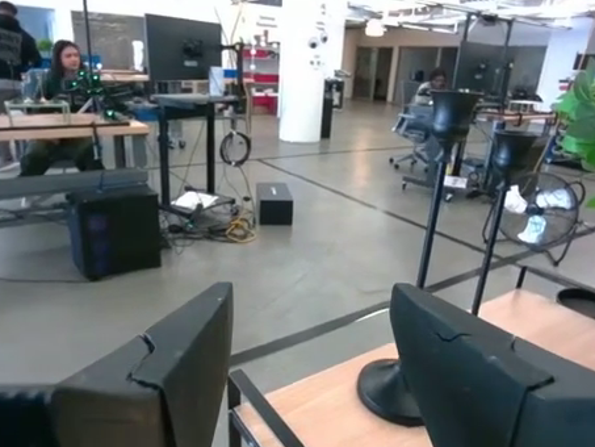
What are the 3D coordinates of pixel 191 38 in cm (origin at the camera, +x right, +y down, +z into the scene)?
(-77.1, -133.4, 303.6)

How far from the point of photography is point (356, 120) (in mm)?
6011

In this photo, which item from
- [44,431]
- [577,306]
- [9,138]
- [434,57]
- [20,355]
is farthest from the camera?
[434,57]

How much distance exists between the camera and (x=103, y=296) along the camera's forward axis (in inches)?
90.96

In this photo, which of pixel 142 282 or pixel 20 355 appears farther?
pixel 142 282

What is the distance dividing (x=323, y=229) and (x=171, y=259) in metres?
1.208

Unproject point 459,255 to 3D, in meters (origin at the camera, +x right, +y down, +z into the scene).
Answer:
(1.136, 0.228, 3.058)

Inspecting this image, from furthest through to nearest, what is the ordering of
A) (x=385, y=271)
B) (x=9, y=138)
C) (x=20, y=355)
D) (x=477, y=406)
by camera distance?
1. (x=385, y=271)
2. (x=9, y=138)
3. (x=20, y=355)
4. (x=477, y=406)

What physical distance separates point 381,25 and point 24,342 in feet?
16.551

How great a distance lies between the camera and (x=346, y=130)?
610.5cm

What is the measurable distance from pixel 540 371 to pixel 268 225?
3.348 meters

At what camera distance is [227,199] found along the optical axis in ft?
11.546

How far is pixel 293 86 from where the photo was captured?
5458 mm

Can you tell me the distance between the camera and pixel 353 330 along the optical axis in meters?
2.156

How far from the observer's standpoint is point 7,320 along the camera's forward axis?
6.752ft

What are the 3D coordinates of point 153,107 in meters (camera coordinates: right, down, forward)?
(-1.080, -0.867, 3.123)

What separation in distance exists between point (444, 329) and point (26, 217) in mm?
3077

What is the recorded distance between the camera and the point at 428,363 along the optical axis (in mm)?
87

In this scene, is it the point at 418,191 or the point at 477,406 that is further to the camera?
the point at 418,191

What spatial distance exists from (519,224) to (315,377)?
350.5cm

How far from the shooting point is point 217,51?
324.4cm

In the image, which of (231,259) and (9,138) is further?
(231,259)

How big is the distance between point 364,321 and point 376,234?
115.2 cm
